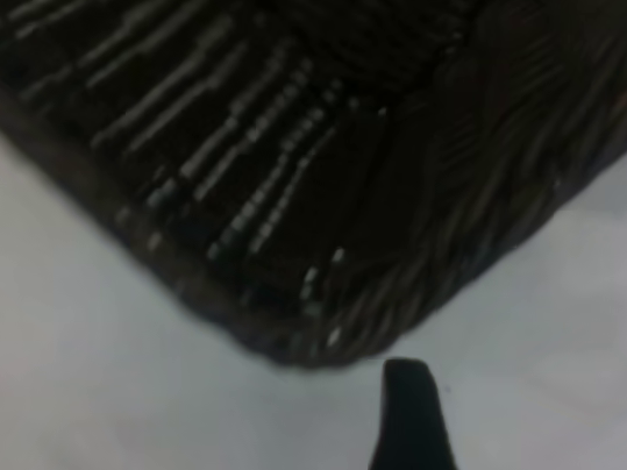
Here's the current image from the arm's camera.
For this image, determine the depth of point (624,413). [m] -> 0.265 m
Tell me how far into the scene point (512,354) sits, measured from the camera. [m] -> 0.273 m
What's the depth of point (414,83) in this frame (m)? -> 0.235 m
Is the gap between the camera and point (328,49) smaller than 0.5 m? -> yes
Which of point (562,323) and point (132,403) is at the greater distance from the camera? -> point (132,403)
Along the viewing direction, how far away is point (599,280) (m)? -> 0.250 m
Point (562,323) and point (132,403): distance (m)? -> 0.219 m
